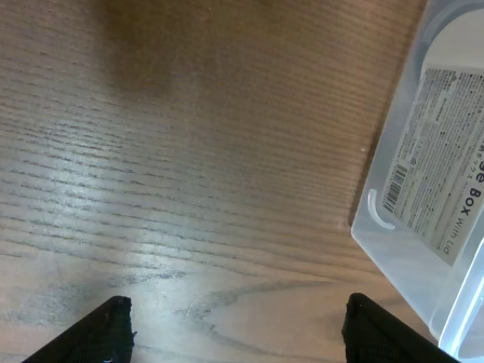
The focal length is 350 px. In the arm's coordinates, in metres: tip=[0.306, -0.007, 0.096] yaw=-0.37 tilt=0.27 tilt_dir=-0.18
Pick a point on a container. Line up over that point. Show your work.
Container: pixel (479, 128)
Spot straight below the gripper: (181, 175)
Gap right in the image ≈ 0.118 m
Gap up in the image ≈ 0.036 m
Image right, in the arm's axes = (cos(yaw), sin(yaw)) = (cos(-0.37), sin(-0.37)) = (0.932, -0.362)
Image up, in the arm's axes = (-sin(yaw), cos(yaw)) = (0.362, 0.932)
Move = gap right × image right + gap up × image up = 0.118 × (0.932, -0.362) + 0.036 × (0.362, 0.932) = (0.123, -0.009) m
New position = tip + move = (0.306, -0.007) + (0.123, -0.009) = (0.429, -0.016) m
Distance to move = √(0.123² + (-0.009)²) = 0.123 m
Lined up to begin with (within 0.02 m)? 0.123 ≥ 0.02, so no
